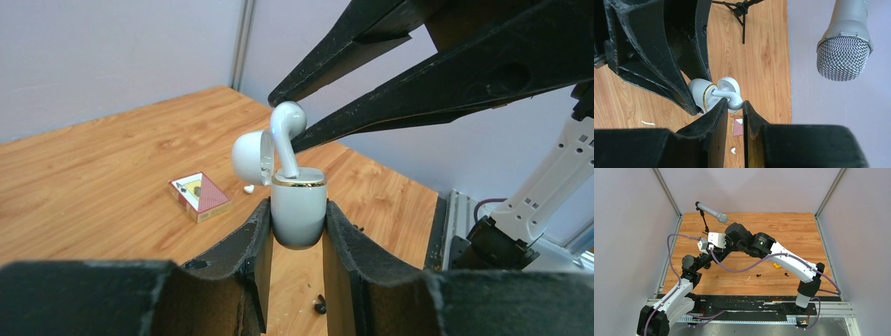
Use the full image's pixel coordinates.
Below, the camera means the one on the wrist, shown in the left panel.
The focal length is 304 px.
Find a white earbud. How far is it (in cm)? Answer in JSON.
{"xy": [286, 134], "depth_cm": 11.7}
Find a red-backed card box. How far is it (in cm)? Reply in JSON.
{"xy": [200, 196], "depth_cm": 50.4}
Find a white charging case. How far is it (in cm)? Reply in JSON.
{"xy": [300, 217], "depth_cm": 11.3}
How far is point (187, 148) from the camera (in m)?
0.634
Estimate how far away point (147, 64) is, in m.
0.678
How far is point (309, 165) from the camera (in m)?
0.712
